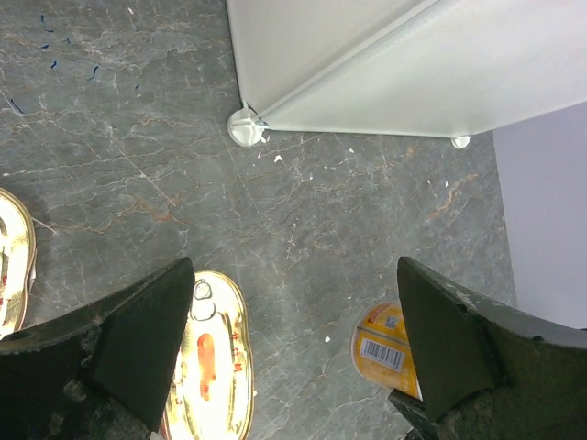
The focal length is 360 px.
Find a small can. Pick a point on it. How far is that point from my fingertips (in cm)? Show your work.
Where the fingertips would meet: at (293, 265), depth ≈ 14.9 cm
Small can: at (380, 346), depth ≈ 26.0 cm
Forward = object depth - fingertip depth = 26.0 - 14.9 = 11.1 cm
Right of the fingertips ≈ 6.1 cm
Down from the fingertips ≈ 7.3 cm
Distance = sqrt(forward^2 + right^2 + down^2) = sqrt(11.1^2 + 6.1^2 + 7.3^2) = 14.6 cm
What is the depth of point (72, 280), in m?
0.260
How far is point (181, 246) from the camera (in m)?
0.310
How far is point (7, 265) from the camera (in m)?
0.208
